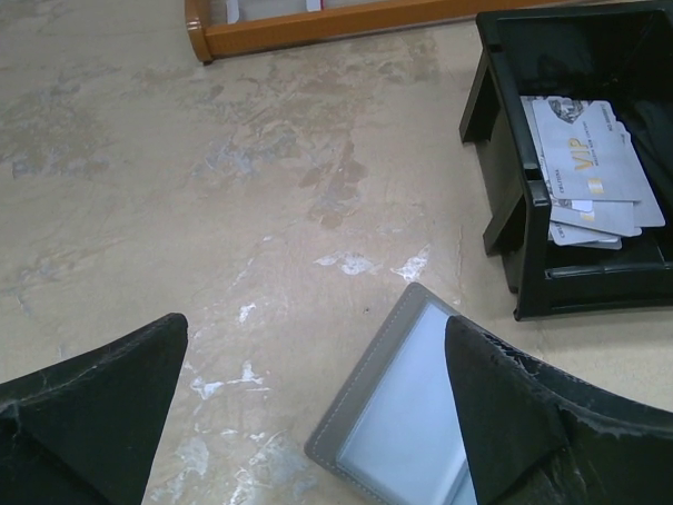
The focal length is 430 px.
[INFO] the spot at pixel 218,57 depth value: 367 millimeters
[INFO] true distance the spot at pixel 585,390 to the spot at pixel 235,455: 198 millimeters
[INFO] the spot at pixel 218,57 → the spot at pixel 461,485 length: 360 millimeters
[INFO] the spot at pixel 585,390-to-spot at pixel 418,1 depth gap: 267 millimeters
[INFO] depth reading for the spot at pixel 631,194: 262 millimeters
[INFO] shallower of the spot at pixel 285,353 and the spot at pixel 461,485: The spot at pixel 461,485
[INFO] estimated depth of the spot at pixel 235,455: 231 millimeters
